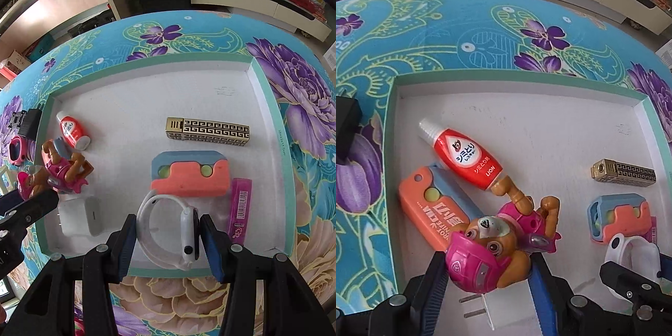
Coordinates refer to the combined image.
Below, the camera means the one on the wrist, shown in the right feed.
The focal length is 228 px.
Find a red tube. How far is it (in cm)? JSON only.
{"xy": [462, 155], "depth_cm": 15.9}
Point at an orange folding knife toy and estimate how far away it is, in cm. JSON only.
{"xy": [436, 211], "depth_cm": 14.7}
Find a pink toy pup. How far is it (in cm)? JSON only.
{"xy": [492, 251], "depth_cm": 10.4}
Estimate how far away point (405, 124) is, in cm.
17.5
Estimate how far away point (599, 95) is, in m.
0.217
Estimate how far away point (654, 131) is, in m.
0.218
